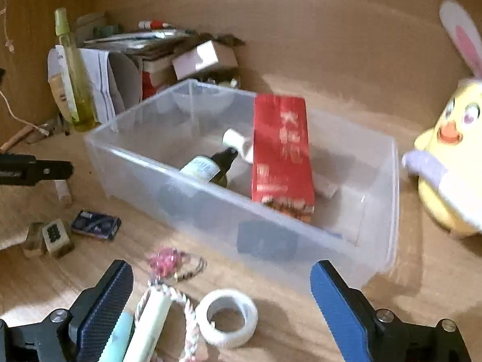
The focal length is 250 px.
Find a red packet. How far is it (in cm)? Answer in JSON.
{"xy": [282, 173], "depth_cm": 21.9}
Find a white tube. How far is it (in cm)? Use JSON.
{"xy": [151, 329], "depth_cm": 14.3}
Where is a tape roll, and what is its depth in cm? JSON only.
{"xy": [221, 299], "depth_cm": 15.8}
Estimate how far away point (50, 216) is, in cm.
23.8
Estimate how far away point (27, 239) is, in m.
0.200
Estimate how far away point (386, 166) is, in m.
0.201
